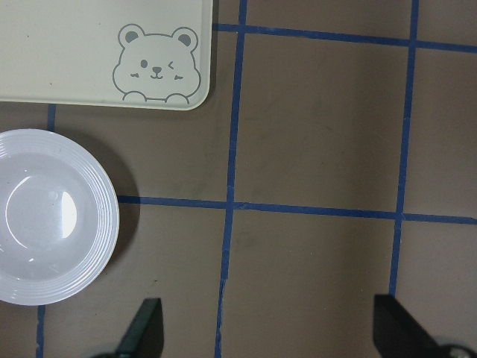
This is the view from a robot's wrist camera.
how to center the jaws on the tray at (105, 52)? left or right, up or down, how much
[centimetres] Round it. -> Left 19 centimetres, then up 20 centimetres.
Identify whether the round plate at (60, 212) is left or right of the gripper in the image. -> Left.
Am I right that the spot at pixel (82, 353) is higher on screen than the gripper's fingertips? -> No.
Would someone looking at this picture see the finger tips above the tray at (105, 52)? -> No.
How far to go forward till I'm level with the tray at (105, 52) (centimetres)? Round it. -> 32 centimetres.
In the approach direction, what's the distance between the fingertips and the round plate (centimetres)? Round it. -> 30 centimetres.
